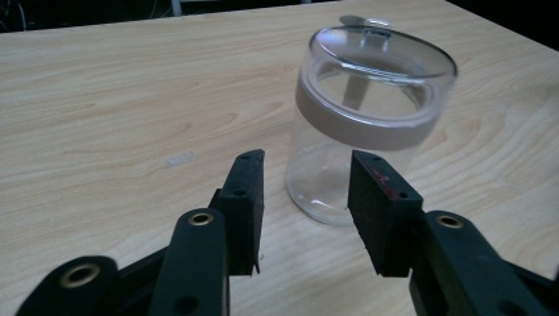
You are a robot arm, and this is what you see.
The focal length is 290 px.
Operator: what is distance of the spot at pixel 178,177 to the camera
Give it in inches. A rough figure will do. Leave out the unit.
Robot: 9
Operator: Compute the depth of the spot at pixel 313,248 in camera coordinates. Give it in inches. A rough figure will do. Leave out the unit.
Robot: 7
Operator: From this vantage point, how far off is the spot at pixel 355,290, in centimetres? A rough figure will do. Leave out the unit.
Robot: 17
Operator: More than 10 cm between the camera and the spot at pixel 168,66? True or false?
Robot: True
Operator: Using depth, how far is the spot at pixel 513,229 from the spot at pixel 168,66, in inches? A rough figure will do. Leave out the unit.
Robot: 14
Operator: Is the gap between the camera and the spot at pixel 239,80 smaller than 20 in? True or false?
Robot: True
